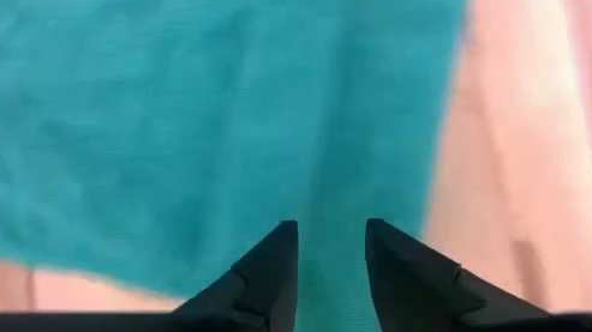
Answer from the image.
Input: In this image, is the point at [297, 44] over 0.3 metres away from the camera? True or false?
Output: False.
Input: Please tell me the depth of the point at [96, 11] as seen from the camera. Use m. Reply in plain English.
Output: The range from the camera to the point at [96, 11] is 0.177 metres.
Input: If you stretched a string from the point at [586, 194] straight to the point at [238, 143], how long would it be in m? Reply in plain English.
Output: Going straight from the point at [586, 194] to the point at [238, 143] covers 0.150 metres.
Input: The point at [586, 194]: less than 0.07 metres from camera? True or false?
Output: False.
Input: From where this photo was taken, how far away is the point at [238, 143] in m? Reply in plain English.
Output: By my estimate, the point at [238, 143] is 0.166 metres from the camera.
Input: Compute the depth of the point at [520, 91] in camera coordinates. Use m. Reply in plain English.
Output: Measured from the camera, the point at [520, 91] is 0.168 metres away.
